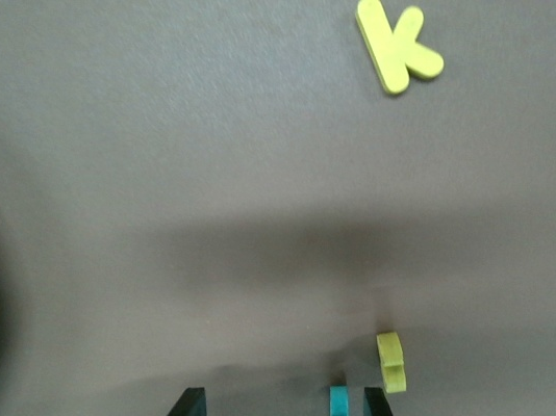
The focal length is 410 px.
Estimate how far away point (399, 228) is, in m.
0.17
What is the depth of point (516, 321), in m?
0.18
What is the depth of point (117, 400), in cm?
18.2
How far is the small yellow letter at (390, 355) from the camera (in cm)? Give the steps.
True size ≈ 2.5 cm
Endpoints: (387, 332), (396, 392)
Size in pixels = sqrt((396 - 387)^2 + (392 - 332)^2) = 61 px
Distance = focal length * true size / size in pixels = 410 * 2.5 / 61 = 16.8 cm
